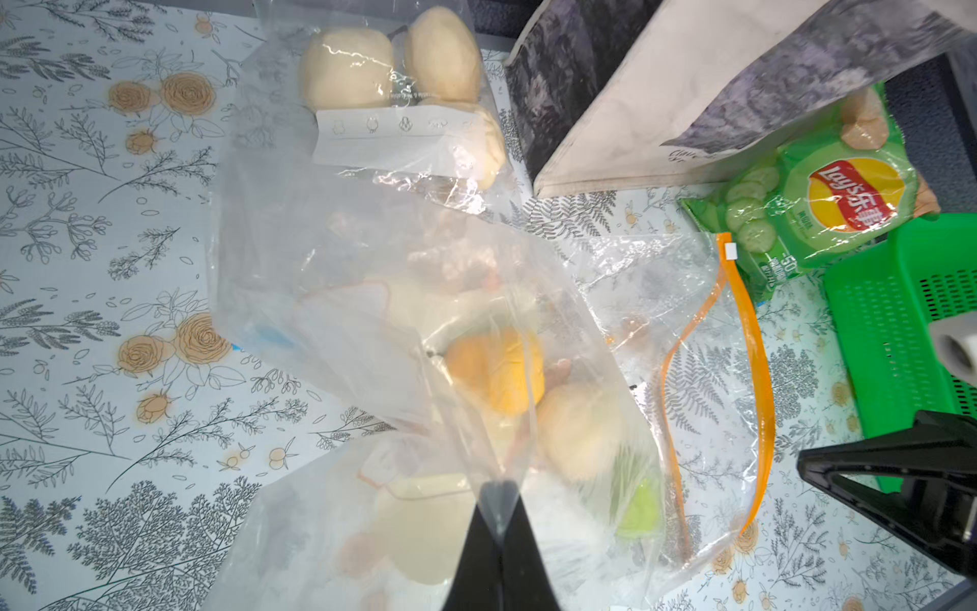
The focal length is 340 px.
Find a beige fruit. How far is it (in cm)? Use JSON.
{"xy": [347, 60], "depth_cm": 28.3}
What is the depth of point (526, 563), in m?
0.067
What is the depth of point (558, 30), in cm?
33.3
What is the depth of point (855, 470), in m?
0.221
